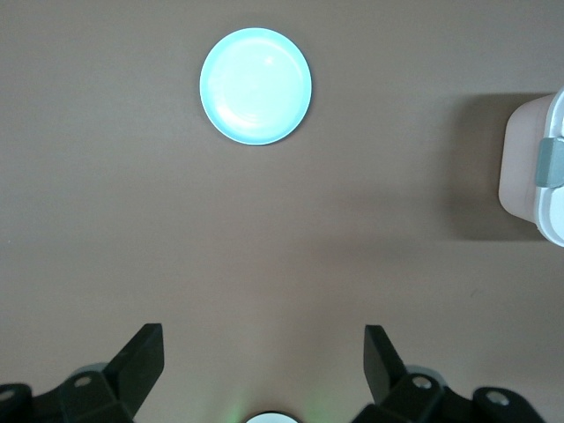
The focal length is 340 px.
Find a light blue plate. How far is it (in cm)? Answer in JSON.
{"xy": [256, 78], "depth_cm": 56.9}
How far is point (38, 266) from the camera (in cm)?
64.3
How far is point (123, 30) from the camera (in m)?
0.565
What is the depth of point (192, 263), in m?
0.638
